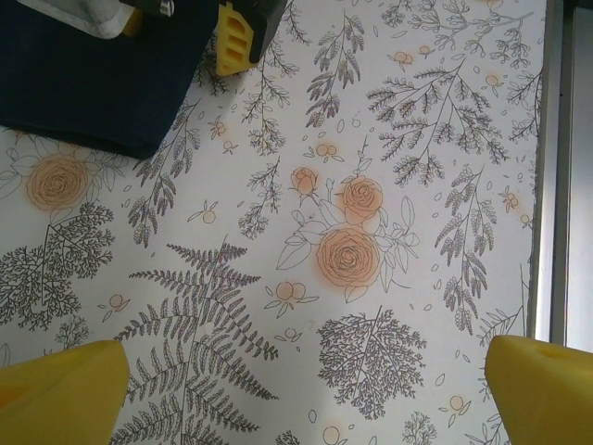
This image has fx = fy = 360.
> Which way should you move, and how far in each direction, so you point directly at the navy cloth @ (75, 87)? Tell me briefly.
Roughly 158 millimeters to the left and 48 millimeters up.
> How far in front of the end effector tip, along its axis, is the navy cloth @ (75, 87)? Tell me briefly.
Around 194 millimeters to go.
